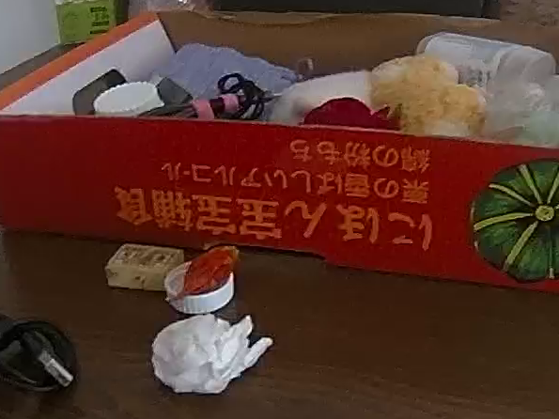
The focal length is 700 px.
1. Is the measured width of the white tissue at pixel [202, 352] below 7 centimetres? Answer in JSON.
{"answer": true}
2. From what you can see on screen, is the white lid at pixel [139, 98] up or down from the white tissue? Answer in JSON.
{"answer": "up"}
3. i need to know: does the white tissue go farther from the camera or closer to the camera when it's moved to the white lid? Answer in JSON.
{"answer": "farther"}
4. Give the horizontal direction the white lid has to move in to be centred in the image. Answer in JSON.
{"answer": "right"}
